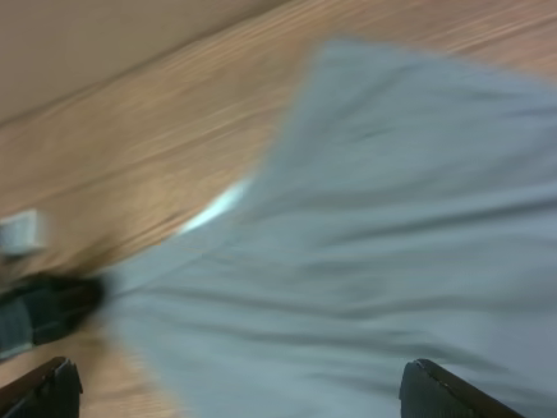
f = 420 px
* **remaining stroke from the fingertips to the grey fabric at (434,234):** 0.303m.
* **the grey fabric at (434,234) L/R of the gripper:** Right.
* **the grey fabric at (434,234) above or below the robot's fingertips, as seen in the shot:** Above.
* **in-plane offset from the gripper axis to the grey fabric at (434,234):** Right 0.194m / down 0.106m.
